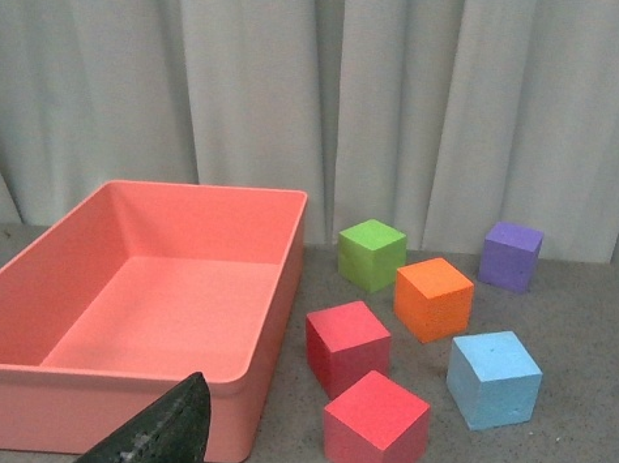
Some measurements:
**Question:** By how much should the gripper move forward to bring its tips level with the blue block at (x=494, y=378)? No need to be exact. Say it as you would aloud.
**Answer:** twenty-six centimetres

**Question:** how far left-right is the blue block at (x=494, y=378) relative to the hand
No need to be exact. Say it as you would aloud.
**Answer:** right nine centimetres

